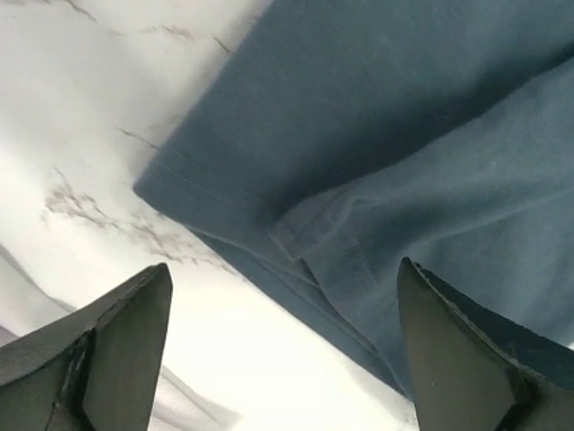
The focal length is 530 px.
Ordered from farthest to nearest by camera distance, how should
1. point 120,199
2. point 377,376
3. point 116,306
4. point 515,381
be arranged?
point 377,376
point 120,199
point 116,306
point 515,381

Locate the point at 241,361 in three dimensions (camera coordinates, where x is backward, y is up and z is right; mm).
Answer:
(-228, -63, -20)

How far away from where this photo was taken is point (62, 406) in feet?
0.26

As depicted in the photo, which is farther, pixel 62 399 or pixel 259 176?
pixel 259 176

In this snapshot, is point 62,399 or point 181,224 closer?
point 62,399

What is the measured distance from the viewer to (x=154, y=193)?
0.19m

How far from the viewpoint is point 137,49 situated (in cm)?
17.8

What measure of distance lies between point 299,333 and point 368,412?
0.184 ft

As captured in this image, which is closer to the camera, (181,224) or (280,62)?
(280,62)

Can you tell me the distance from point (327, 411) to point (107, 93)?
16.6cm

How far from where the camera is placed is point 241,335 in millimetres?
223

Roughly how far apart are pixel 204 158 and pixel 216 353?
8.7cm

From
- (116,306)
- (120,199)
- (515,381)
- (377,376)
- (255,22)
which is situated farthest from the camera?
(377,376)

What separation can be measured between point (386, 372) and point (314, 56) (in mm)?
141

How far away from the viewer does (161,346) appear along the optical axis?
0.445 ft

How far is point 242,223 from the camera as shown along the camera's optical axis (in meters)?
0.20

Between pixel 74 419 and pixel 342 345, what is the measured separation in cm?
15.8

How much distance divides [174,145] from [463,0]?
0.11m

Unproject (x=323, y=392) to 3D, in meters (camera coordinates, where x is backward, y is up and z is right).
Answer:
(-0.239, -0.079, 0.016)

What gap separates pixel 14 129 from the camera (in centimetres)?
18.3

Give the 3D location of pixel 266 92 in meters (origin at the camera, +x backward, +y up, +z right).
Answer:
(-0.185, 0.043, -0.007)

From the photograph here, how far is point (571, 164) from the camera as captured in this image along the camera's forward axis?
0.18 meters

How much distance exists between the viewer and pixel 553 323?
0.24m
